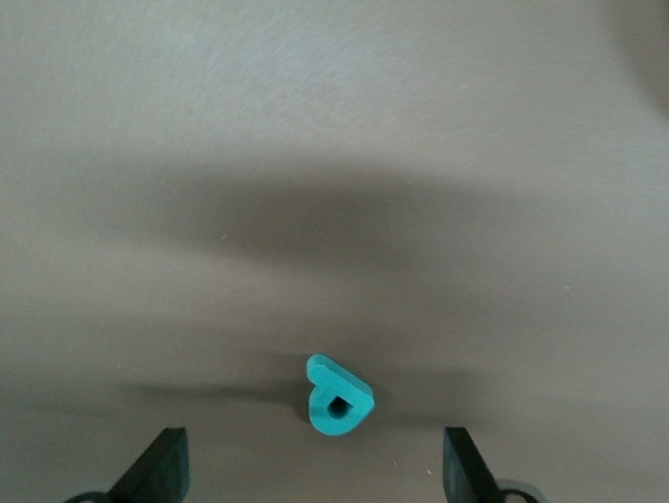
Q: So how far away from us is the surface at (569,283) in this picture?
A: 17.9 centimeters
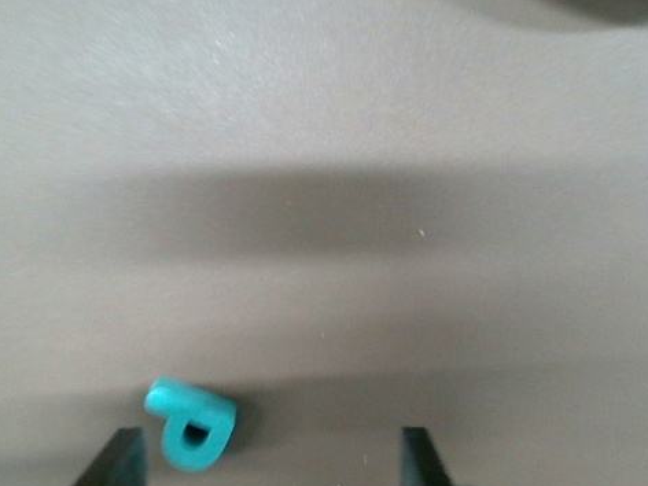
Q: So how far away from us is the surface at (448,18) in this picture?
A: 16.7 centimeters
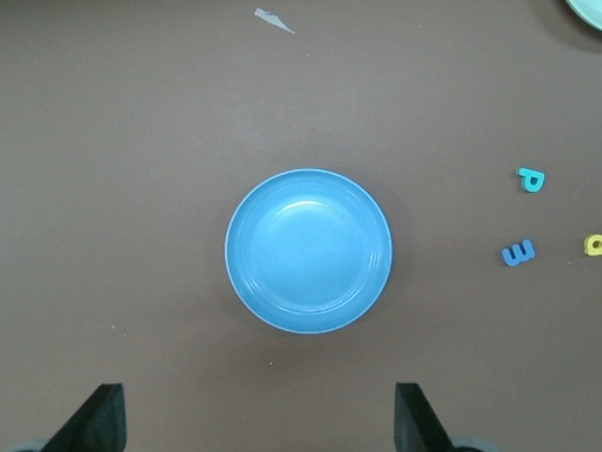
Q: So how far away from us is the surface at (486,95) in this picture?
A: 55.1 centimeters
